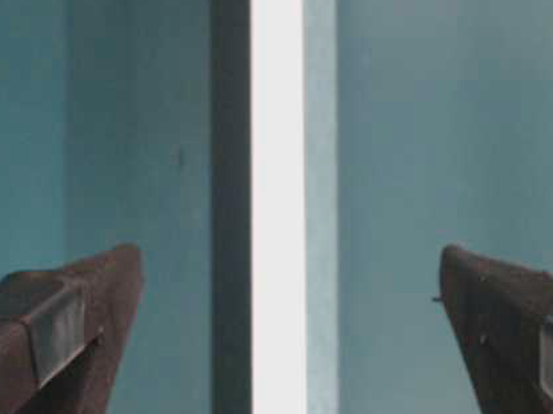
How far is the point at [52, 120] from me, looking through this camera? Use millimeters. roughly 311 millimeters
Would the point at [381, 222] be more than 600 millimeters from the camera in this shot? no
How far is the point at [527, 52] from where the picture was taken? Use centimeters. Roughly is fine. roughly 31 centimeters
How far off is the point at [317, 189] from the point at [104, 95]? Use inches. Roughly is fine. roughly 3 inches
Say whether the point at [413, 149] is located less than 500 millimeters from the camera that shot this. yes
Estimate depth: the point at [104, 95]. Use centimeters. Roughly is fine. roughly 31 centimeters
